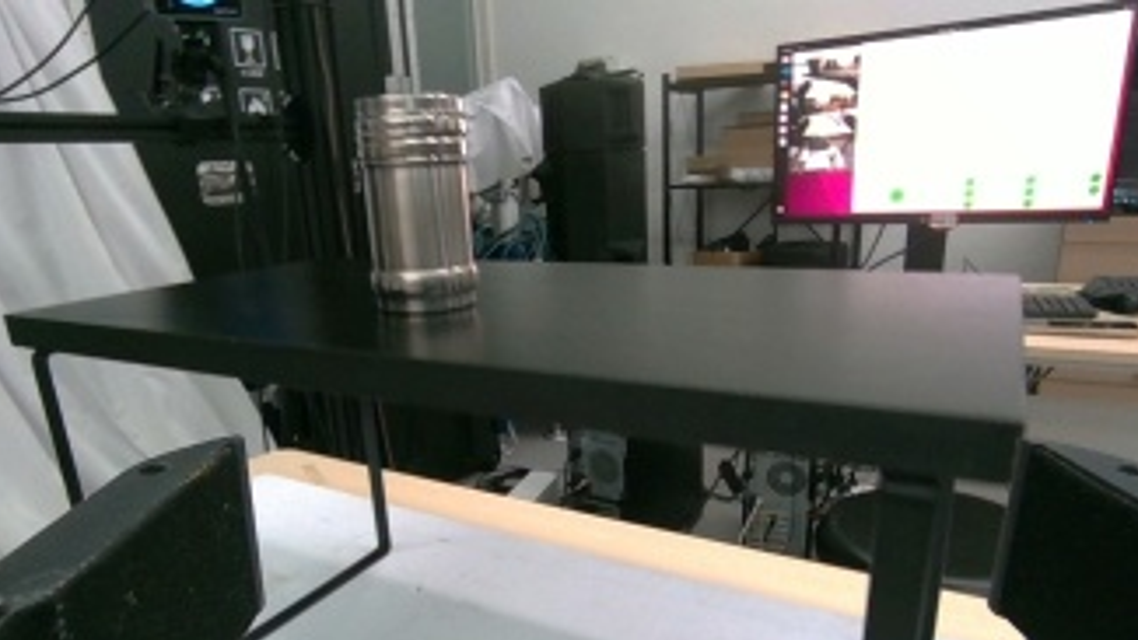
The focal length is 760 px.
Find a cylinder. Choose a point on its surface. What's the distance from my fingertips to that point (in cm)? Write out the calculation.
Where the fingertips would meet: at (613, 461), depth ~ 11.2 cm
Cylinder: at (411, 127), depth ~ 27.1 cm
Ahead = object depth - fingertip depth = 27.1 - 11.2 = 15.9 cm
Right of the fingertips ~ -5.9 cm
Down from the fingertips ~ -11.0 cm
Distance = sqrt(ahead**2 + right**2 + down**2) = sqrt(15.9**2 + (-5.9)**2 + (-11.0)**2) = 20.2 cm
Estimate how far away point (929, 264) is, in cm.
158.6
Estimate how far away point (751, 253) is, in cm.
304.6
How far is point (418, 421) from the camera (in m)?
2.193
